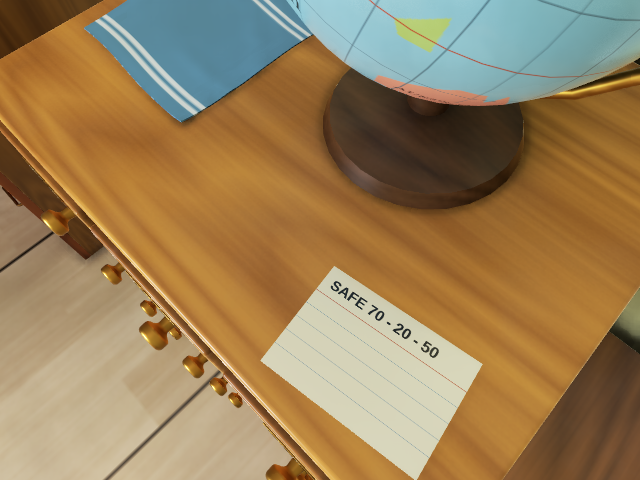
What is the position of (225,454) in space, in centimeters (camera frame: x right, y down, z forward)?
(-25.5, 57.8, 124.4)

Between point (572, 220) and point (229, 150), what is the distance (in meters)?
0.24

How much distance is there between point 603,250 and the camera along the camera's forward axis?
0.30 metres

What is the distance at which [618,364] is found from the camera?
1.945ft

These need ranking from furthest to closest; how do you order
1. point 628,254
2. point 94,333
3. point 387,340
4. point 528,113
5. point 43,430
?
point 94,333
point 43,430
point 528,113
point 628,254
point 387,340

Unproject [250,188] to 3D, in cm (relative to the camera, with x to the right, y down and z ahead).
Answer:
(-4.9, -3.6, 32.4)

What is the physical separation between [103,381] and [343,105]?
4.235 ft

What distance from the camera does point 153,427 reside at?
4.190 feet

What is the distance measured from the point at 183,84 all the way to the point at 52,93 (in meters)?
0.10

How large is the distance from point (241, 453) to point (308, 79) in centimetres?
114.1

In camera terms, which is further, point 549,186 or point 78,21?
point 78,21

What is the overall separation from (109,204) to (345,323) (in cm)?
18.2

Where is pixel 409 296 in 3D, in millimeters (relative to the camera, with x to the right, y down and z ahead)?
(55, 35, 286)

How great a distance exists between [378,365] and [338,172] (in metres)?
0.14

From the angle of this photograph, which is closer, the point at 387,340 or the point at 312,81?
the point at 387,340

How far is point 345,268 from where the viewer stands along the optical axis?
0.968ft

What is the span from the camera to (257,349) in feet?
0.89

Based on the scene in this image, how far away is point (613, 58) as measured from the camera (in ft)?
0.55

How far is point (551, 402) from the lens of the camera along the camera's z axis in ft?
0.84

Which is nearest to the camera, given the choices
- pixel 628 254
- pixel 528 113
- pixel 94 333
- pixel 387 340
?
pixel 387 340

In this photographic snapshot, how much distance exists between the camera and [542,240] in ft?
0.99

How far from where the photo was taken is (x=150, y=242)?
306 millimetres

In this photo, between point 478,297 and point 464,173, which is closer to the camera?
point 478,297
